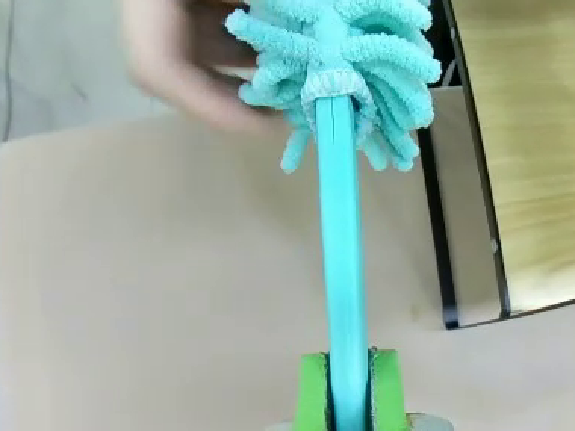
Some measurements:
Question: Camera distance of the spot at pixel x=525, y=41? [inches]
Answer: roughly 11.4 inches

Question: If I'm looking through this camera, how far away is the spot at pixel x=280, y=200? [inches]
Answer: roughly 17.7 inches

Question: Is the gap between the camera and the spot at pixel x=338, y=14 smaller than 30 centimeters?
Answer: yes

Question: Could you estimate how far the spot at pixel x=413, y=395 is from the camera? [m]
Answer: roughly 0.401 meters

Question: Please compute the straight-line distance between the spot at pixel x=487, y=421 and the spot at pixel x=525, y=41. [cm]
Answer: roughly 28.2 centimeters

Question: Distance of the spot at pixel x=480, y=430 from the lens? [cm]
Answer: roughly 38.9 centimeters

